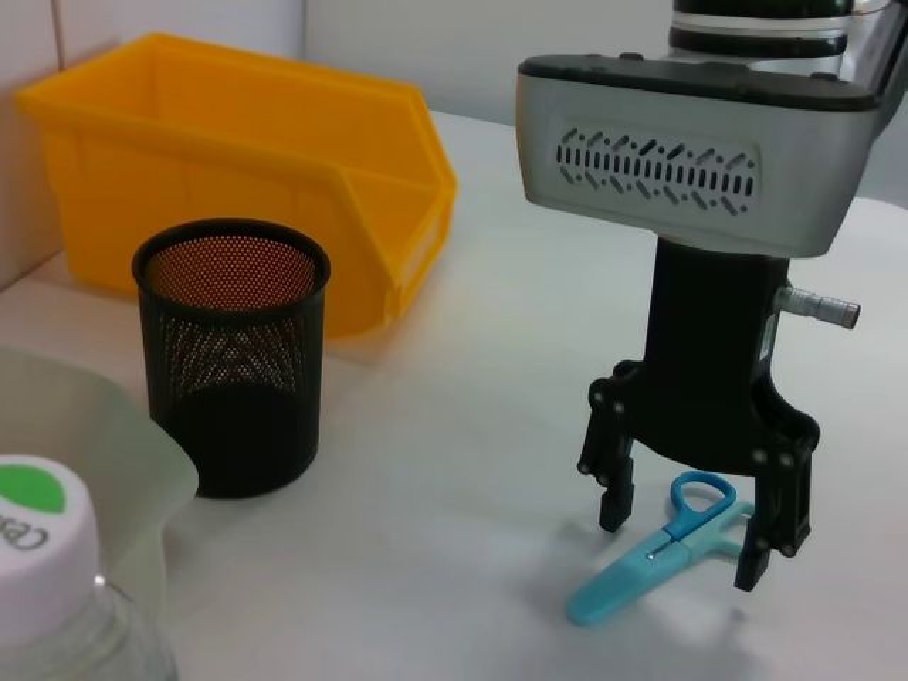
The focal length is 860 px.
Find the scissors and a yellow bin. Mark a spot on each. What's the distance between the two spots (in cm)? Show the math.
Scissors: pixel (656, 551), depth ≈ 39.4 cm
Yellow bin: pixel (229, 170), depth ≈ 45.2 cm
Gap in the image plane ≈ 27.8 cm
Depth gap = 45.2 - 39.4 = 5.8 cm
Straight-line distance = sqrt(gap in the image plane^2 + depth gap^2) = sqrt(27.8^2 + 5.8^2) = 28.4 cm
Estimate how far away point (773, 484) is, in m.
0.332
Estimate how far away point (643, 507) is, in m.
0.427
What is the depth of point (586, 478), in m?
0.440
